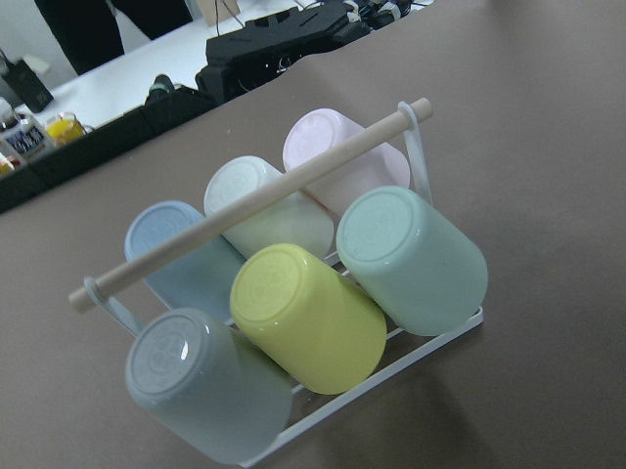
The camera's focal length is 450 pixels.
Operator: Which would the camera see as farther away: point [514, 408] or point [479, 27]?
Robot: point [479, 27]
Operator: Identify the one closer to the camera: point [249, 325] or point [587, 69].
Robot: point [249, 325]
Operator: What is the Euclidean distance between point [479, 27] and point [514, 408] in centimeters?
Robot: 53.0 cm
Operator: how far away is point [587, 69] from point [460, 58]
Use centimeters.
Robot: 15.4 cm
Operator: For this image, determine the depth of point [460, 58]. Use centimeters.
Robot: 60.5 cm
